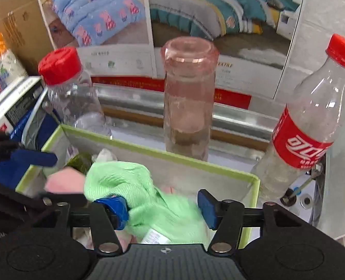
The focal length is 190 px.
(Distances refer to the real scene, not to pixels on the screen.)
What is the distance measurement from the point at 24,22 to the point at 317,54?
549 mm

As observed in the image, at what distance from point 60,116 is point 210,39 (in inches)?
9.40

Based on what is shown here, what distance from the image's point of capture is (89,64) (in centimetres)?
30.8

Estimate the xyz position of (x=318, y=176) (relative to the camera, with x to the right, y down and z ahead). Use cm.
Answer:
(16.4, 3.9, 16.5)

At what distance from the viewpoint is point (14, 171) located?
0.266 m

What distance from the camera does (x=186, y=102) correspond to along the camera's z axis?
181mm

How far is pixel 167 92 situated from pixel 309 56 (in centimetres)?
21.4

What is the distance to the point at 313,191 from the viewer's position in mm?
253

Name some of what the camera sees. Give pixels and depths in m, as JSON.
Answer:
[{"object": "box", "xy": [174, 165], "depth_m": 0.218}, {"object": "green cloth", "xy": [145, 195], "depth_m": 0.117}]

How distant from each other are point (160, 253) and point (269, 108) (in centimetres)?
30.3

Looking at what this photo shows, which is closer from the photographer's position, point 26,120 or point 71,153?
point 71,153

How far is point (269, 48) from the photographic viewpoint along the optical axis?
215 millimetres

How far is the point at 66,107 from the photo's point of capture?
0.223 meters

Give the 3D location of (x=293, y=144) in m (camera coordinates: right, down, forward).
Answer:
(0.110, 0.003, 0.149)

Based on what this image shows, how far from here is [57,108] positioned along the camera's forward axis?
0.226 m

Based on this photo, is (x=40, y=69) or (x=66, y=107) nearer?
(x=40, y=69)

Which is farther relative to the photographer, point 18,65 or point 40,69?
point 18,65

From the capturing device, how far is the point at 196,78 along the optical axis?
15.7 centimetres
